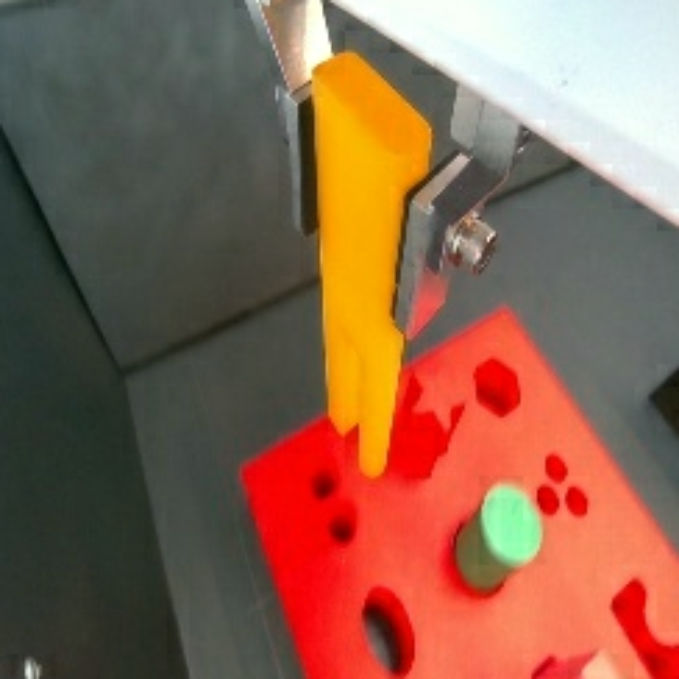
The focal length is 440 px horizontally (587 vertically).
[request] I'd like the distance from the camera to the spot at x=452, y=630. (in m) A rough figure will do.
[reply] 0.25
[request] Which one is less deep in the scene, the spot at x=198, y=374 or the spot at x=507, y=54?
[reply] spot at x=507, y=54
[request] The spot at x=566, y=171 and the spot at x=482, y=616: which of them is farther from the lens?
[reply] spot at x=566, y=171
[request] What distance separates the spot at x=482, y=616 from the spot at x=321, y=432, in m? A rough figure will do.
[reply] 0.13
